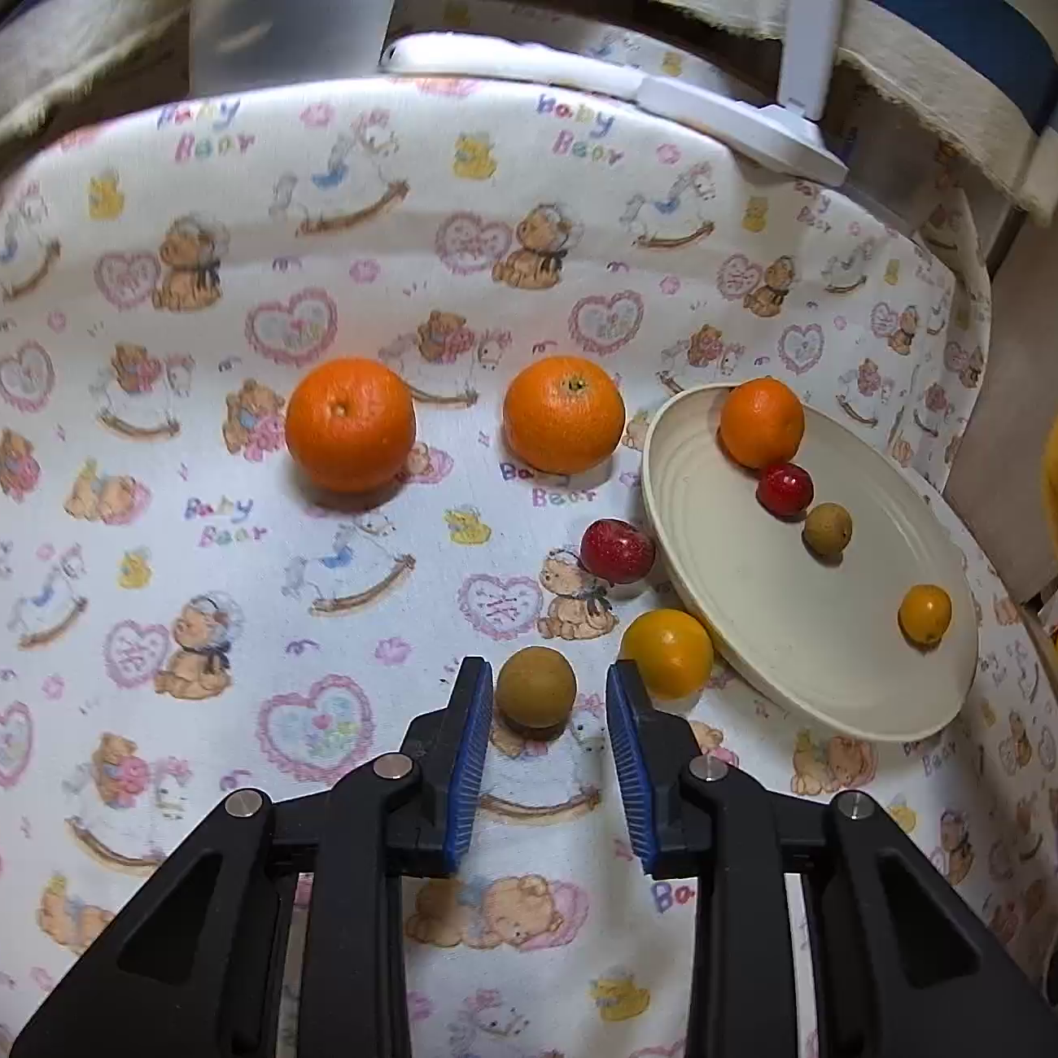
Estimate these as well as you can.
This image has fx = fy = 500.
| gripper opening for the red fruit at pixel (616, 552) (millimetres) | 26 |
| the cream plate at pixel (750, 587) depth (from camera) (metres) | 0.192 |
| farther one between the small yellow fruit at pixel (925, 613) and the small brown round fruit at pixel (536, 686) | small yellow fruit |
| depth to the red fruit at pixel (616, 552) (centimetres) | 16.8 |
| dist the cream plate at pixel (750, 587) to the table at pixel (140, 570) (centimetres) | 23.9 |
